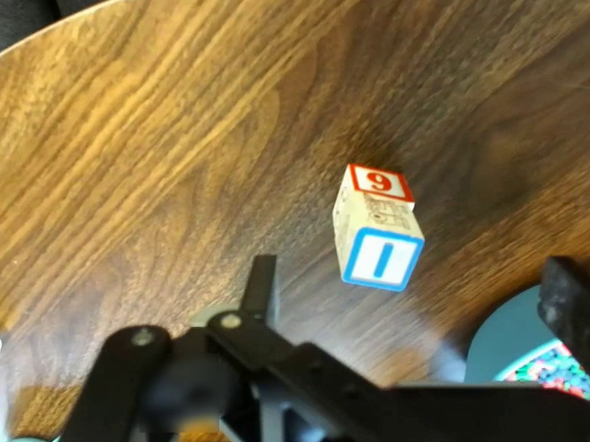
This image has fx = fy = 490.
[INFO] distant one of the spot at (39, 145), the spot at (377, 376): the spot at (377, 376)
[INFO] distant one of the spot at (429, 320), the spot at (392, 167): the spot at (429, 320)
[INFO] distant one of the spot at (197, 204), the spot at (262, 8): the spot at (197, 204)
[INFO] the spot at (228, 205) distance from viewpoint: 258 millimetres
